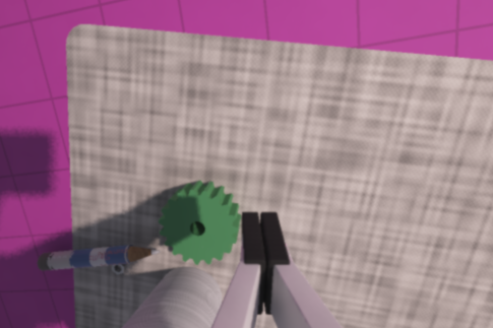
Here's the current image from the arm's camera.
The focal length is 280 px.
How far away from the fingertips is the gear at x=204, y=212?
2.6 in
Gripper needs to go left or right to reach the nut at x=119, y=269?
left
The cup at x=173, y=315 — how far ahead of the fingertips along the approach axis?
0.6 in
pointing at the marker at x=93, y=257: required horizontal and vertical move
left by 4.5 in; down by 2.8 in
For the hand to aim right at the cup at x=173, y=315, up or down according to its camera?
down
